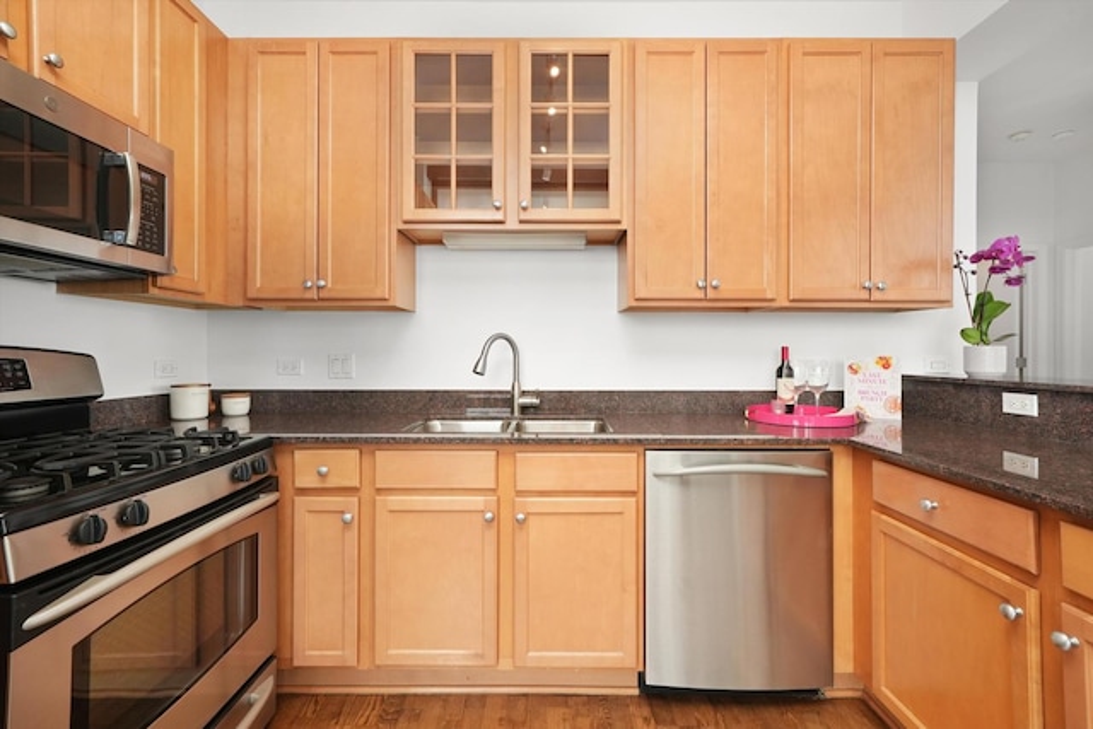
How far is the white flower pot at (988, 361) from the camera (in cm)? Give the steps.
Opposite edges: (962, 361), (1007, 361)
Actual size ≈ 18.0 cm
Size in the image = 1007 − 962 = 45 px
Focal length ≈ 550 px
Depth = focal length × actual size / size in the image = 550 × 18.0 / 45 = 220.0 cm
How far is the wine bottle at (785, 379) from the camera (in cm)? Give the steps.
Opposite edges: (787, 345), (783, 412)
Actual size ≈ 27.8 cm
Size in the image = √((787 − 783)² + (412 − 345)²) = 67 px
Depth = focal length × actual size / size in the image = 550 × 27.8 / 67 = 228.2 cm
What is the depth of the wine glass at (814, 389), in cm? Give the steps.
Opposite edges: (813, 359), (813, 414)
Actual size ≈ 21.7 cm
Size in the image = 414 − 359 = 55 px
Depth = focal length × actual size / size in the image = 550 × 21.7 / 55 = 217.0 cm
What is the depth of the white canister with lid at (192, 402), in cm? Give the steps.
Opposite edges: (168, 401), (211, 401)
Actual size ≈ 16.9 cm
Size in the image = 211 − 168 = 43 px
Depth = focal length × actual size / size in the image = 550 × 16.9 / 43 = 216.2 cm
